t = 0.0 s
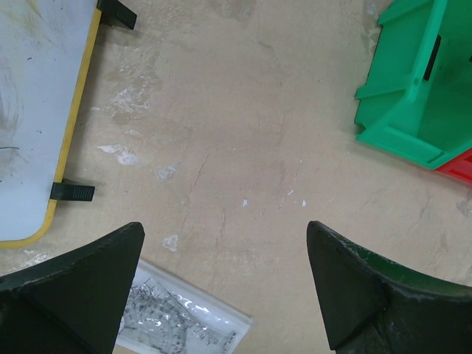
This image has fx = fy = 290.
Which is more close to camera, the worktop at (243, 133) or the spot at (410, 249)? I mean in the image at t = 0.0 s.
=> the worktop at (243, 133)
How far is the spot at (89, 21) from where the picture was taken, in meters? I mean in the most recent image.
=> 0.218m
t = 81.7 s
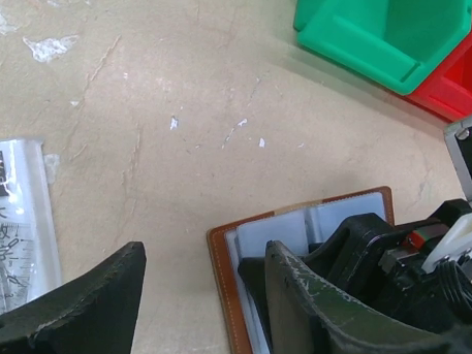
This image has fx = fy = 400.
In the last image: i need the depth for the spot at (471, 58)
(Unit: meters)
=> 0.431m
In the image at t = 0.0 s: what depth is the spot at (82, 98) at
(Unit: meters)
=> 0.246m
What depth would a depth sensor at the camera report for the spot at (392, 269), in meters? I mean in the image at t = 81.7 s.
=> 0.173m
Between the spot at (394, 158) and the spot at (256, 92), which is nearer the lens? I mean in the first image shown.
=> the spot at (256, 92)
